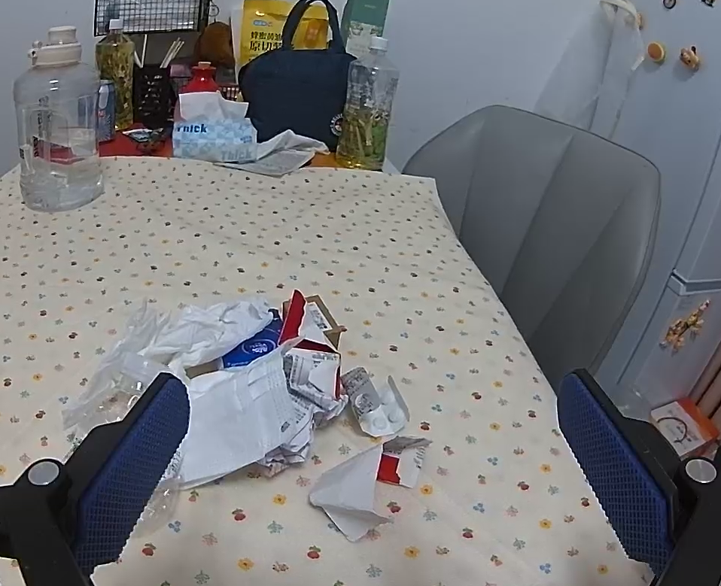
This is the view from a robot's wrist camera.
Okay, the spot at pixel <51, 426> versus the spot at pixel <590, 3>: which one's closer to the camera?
It's the spot at pixel <51, 426>.
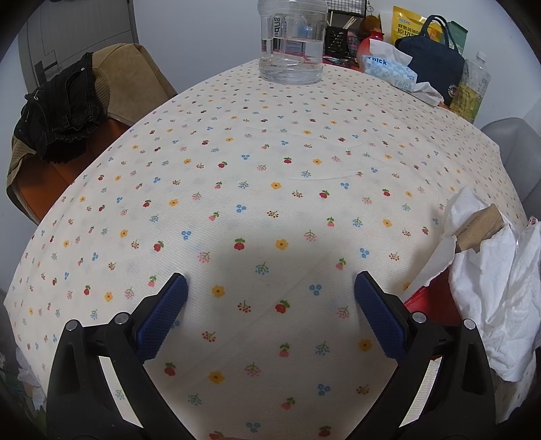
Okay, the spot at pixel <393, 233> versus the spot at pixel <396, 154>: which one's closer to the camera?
It's the spot at pixel <393, 233>.
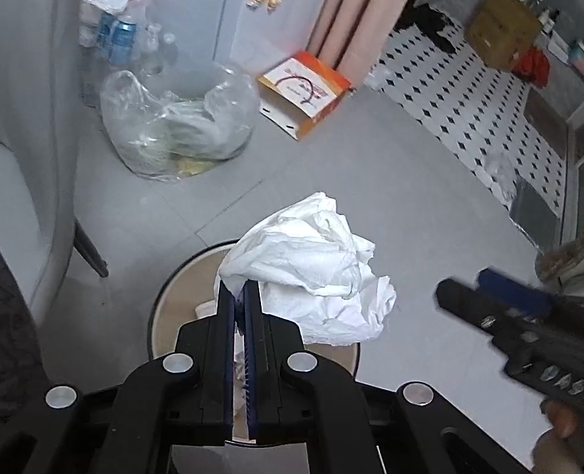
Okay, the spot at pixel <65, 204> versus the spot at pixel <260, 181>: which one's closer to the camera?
It's the spot at pixel <65, 204>.
